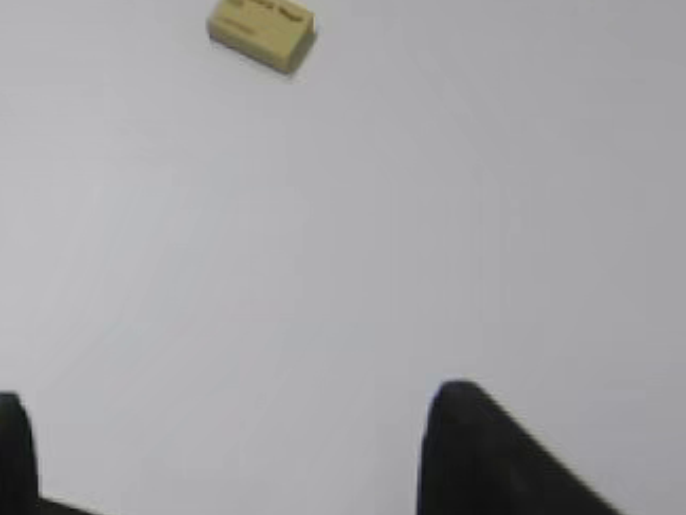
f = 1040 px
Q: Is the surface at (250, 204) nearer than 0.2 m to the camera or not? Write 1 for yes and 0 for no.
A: 0
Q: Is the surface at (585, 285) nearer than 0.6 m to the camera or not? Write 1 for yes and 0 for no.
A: 1
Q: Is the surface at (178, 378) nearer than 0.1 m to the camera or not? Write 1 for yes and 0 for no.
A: 0
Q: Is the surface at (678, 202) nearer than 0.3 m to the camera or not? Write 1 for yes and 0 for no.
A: 0
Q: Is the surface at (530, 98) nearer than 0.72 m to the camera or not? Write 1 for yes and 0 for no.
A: 1
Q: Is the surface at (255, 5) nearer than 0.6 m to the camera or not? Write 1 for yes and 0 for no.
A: 1
